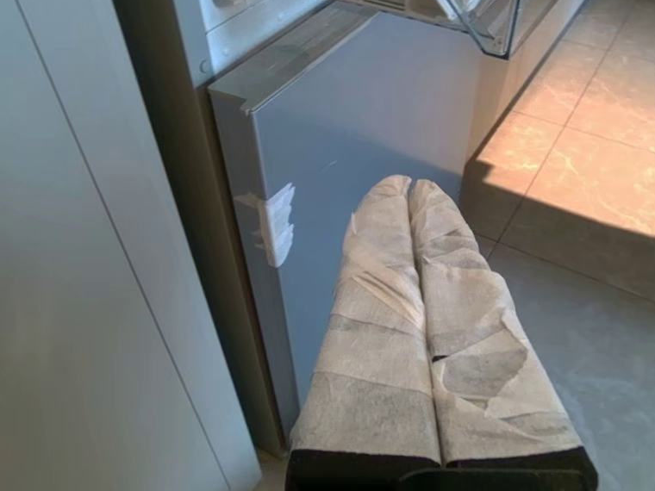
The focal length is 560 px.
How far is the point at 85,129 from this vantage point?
1.363 feet

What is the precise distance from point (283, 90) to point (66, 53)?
0.17m

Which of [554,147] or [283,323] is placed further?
[554,147]

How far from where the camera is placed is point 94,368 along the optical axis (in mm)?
526

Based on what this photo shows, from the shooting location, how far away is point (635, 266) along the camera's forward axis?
1376mm

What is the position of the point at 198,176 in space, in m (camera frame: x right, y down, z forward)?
(-0.123, -0.068, 0.546)

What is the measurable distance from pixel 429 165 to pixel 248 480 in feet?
2.10

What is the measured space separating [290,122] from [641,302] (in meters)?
1.14

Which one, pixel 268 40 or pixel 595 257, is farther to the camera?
pixel 595 257

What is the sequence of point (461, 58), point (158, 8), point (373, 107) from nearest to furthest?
point (158, 8), point (373, 107), point (461, 58)

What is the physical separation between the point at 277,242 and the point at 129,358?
0.18 metres

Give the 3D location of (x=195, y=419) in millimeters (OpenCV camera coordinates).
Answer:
(-169, 226, 742)

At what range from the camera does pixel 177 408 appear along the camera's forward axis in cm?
69.3

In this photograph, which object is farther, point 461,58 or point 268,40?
point 461,58

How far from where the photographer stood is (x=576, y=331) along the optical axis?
1.25 metres

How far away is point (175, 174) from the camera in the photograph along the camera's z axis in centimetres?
55.2

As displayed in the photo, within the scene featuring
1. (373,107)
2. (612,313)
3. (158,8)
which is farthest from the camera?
(612,313)

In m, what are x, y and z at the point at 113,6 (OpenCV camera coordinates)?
(-0.163, -0.184, 0.431)

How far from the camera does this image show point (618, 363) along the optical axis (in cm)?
119.5

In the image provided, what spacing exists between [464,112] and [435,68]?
0.814 feet

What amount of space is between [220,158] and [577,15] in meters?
2.28

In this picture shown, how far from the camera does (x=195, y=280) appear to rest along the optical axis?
0.63 meters

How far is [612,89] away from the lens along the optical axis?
191.7 centimetres
